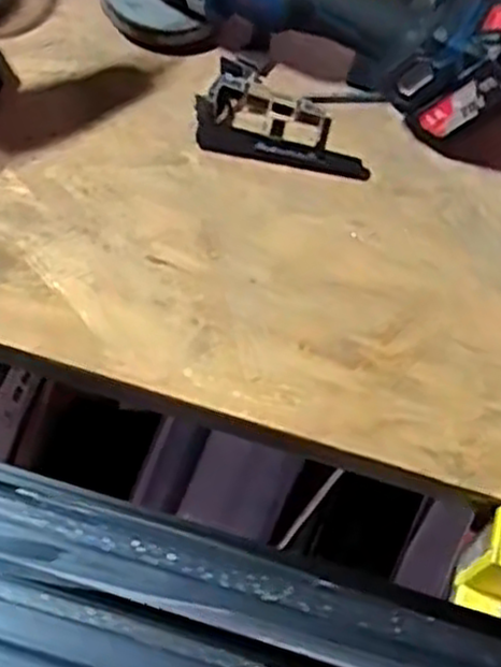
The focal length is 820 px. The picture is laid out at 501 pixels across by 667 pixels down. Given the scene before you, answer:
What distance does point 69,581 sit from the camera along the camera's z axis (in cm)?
51.7

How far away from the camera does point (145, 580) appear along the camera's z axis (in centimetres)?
51.9

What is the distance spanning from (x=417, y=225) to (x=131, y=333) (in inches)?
9.74

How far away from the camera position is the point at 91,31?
0.726 m

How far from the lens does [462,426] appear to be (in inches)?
23.26

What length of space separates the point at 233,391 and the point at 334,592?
0.522 ft

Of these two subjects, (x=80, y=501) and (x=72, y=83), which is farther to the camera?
(x=72, y=83)

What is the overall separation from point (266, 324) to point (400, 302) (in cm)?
10.7

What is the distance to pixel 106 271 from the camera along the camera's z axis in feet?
2.093

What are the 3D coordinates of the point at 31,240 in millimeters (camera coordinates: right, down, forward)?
(-171, -73, 647)

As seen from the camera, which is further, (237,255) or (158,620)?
(237,255)

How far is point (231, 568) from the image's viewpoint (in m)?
0.523

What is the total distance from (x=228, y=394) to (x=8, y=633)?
21.2 cm

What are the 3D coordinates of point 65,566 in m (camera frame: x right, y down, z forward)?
(-0.117, 0.148, 0.520)

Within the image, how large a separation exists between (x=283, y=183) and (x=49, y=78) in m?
0.230

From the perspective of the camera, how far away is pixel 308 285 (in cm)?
63.3

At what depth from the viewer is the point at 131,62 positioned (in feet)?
2.380

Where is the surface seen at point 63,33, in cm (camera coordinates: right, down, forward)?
(-16.4, -26.4, 73.0)

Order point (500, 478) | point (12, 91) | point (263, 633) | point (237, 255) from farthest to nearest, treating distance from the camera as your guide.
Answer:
1. point (12, 91)
2. point (237, 255)
3. point (500, 478)
4. point (263, 633)

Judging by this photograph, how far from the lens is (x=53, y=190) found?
2.197 feet

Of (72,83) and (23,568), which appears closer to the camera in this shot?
(23,568)

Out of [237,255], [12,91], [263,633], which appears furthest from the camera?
[12,91]

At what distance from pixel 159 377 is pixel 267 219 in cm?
15.9
